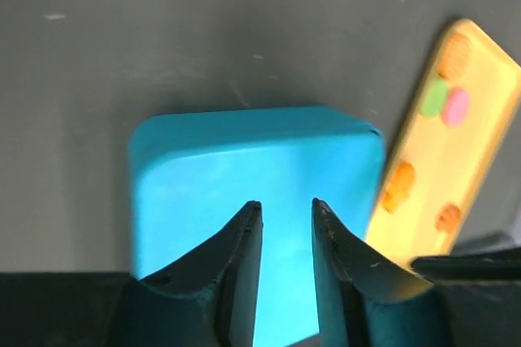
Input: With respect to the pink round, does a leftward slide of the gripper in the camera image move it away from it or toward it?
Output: Away from it.
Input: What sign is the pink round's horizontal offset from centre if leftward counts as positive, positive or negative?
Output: Negative.
